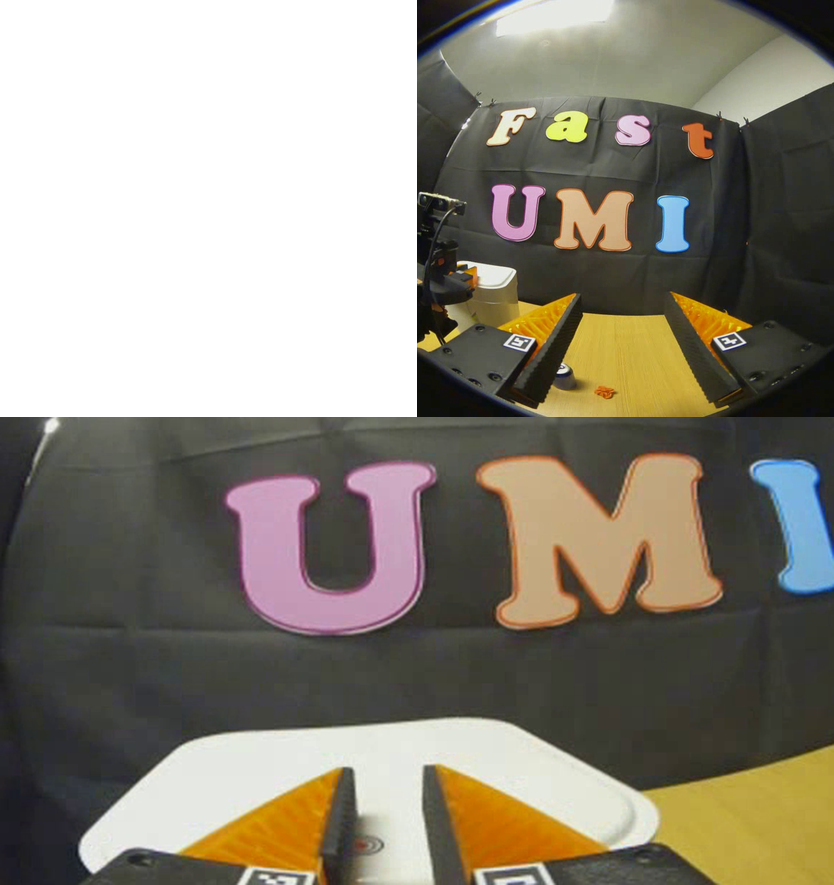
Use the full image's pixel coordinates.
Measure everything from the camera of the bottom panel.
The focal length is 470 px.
estimated depth of the surface at <241, 430>:
24 inches
the surface at <444, 877> distance from lens:
4 inches
estimated 3D distance, the surface at <241, 430> to the surface at <682, 668>:
32 inches
point-to-point distance the surface at <650, 684>–the surface at <230, 607>:
25 inches
true distance the surface at <444, 877> to the surface at <32, 600>:
34 inches
